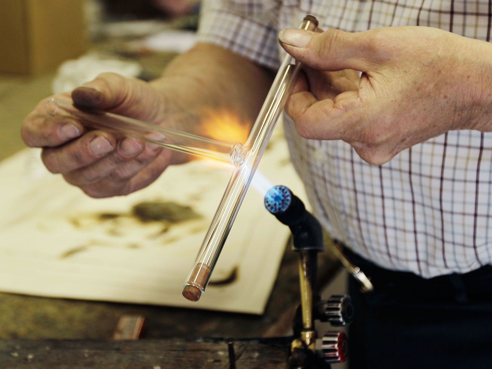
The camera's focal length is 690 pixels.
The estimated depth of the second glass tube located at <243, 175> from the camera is 45.2 cm.
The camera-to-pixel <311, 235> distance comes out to 50.0 cm.
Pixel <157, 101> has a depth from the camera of 60.8 cm.
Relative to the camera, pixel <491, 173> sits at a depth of 52.8 cm.
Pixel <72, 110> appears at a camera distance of 54.2 cm.
